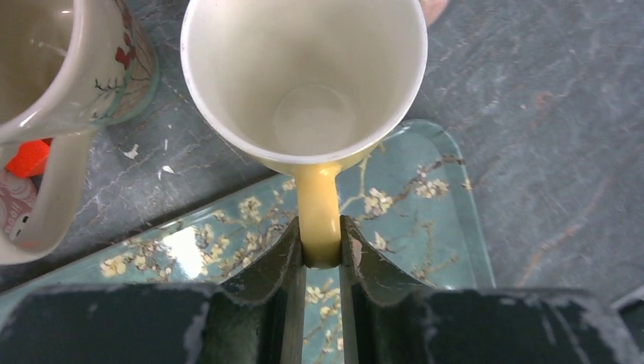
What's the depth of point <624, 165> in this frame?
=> 35.2 cm.
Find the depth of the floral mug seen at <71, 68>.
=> 9.5 cm.
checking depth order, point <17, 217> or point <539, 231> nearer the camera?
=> Point <17, 217>.
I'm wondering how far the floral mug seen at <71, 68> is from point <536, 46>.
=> 34.6 cm.
